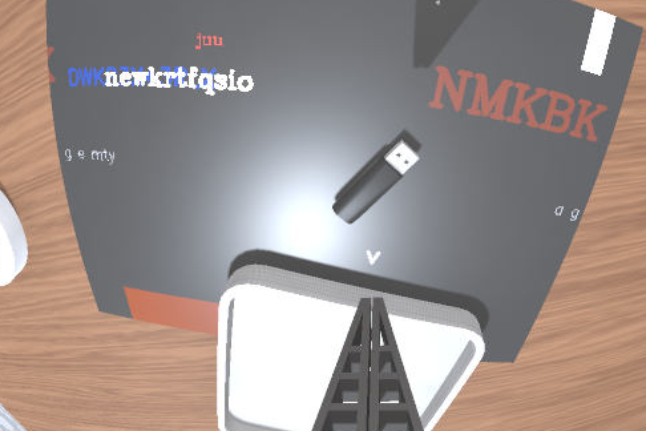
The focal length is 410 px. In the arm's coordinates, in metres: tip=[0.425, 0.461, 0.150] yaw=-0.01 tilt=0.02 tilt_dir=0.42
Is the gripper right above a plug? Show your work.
Plug: at (375, 182)
Where the gripper would land: (372, 189)
Error right in the picture ≈ 0.002 m
Error up in the picture ≈ 0.003 m
Picture right, in the arm's axes = (cos(yaw), sin(yaw)) = (cos(-0.01), sin(-0.01)) = (1.000, -0.010)
Picture up, in the arm's axes = (-sin(yaw), cos(yaw)) = (0.010, 1.000)
Move = error right × picture right + error up × picture up = 0.002 × (1.000, -0.010) + 0.003 × (0.010, 1.000) = (0.002, 0.003) m
Target = tip + move = (0.425, 0.461) + (0.002, 0.003) = (0.427, 0.464) m
Length of the move = √(0.002² + 0.003²) = 0.004 m
Lined up (within 0.02 m)? 0.004 < 0.02, so yes
